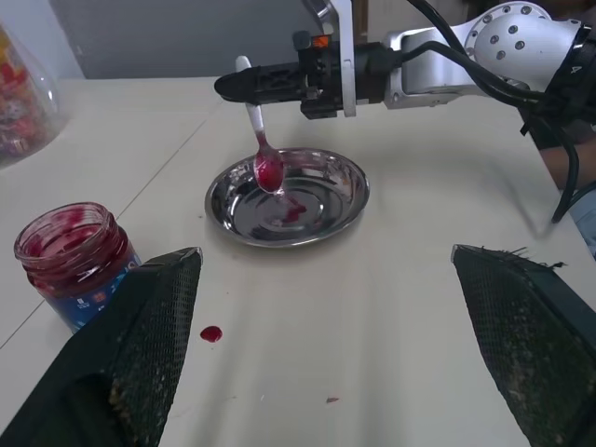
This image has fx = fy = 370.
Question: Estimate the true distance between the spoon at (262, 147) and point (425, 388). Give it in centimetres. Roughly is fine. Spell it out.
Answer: twenty-two centimetres

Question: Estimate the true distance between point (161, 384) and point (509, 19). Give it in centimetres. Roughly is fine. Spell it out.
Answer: thirty centimetres

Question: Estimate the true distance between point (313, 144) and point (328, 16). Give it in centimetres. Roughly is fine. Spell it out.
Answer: sixteen centimetres

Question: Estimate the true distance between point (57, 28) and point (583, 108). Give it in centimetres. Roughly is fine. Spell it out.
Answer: eighty-nine centimetres

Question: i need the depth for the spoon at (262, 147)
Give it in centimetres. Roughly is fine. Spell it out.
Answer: thirty-two centimetres

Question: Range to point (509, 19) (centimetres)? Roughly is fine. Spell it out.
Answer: twenty-four centimetres

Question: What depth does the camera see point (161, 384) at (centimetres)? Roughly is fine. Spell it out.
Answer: seven centimetres

